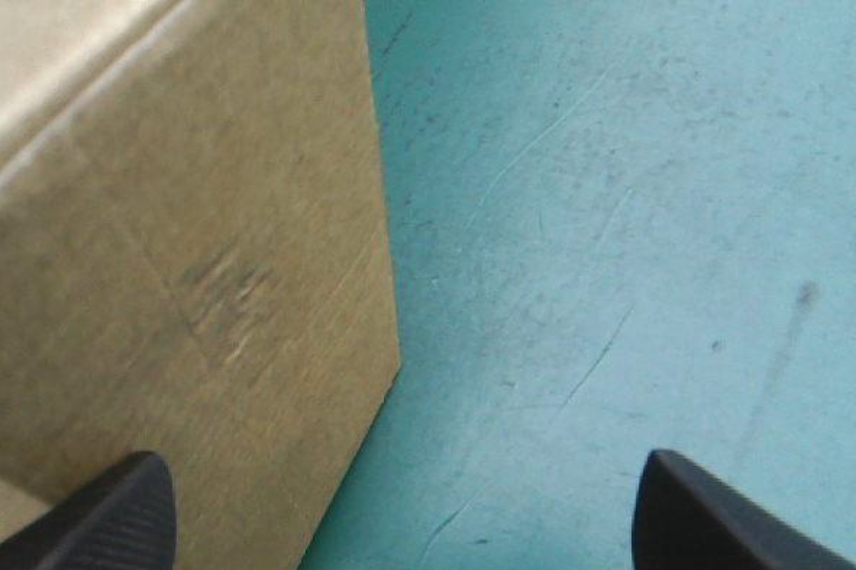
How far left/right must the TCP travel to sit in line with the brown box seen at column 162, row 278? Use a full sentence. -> The arm's lateral step to align the jaws with the brown box seen at column 162, row 278 is 3.5 centimetres to the left.
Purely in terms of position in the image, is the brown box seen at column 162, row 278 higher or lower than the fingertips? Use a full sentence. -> The brown box seen at column 162, row 278 is higher in the image.
